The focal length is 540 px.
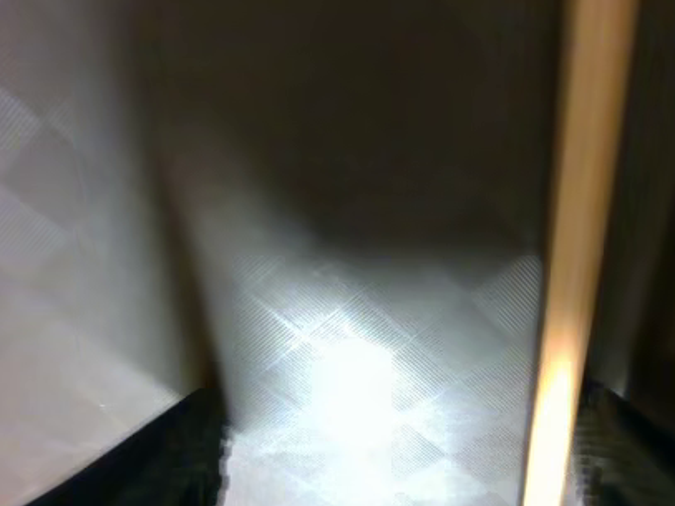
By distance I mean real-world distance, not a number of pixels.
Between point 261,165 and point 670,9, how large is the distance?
59 millimetres

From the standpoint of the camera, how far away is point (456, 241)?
3.27 inches

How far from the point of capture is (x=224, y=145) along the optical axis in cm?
7.8

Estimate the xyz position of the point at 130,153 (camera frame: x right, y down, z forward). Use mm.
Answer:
(-30, -14, 80)

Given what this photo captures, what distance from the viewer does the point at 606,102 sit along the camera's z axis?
0.070 meters

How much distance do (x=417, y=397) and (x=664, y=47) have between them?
68 millimetres

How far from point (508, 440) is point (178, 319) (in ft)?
0.210

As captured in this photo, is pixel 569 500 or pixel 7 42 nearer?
pixel 7 42

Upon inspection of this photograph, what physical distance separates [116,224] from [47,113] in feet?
0.059

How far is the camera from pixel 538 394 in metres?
0.095

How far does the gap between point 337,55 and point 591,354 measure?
0.064m

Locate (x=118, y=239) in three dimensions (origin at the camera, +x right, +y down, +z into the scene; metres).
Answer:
(-0.034, -0.002, 0.086)

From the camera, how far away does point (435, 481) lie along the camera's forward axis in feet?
0.347

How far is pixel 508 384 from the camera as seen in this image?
9.4 cm

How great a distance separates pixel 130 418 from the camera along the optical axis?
102mm

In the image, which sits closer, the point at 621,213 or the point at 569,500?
the point at 621,213

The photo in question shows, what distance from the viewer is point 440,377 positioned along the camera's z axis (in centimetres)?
9.5

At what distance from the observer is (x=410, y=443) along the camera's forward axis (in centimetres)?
10.2

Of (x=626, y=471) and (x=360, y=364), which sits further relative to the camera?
(x=360, y=364)

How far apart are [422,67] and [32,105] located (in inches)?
2.14

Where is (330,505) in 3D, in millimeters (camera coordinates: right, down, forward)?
(-1, 50, 110)
